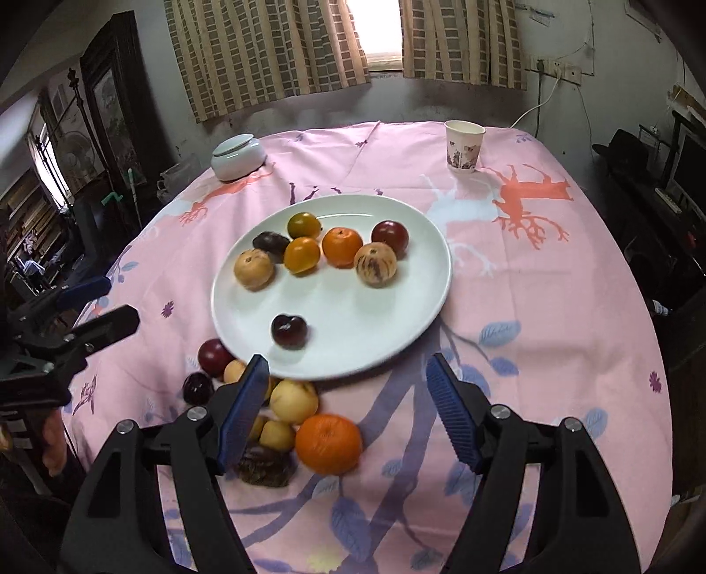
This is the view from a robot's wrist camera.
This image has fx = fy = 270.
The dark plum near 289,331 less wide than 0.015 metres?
No
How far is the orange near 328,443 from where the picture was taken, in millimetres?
The orange near 328,443 sits about 158 millimetres away.
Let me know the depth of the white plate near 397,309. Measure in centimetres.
Depth: 25 centimetres.
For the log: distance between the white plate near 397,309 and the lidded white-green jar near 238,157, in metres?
0.52 metres
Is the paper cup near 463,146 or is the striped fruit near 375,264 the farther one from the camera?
My answer is the paper cup.
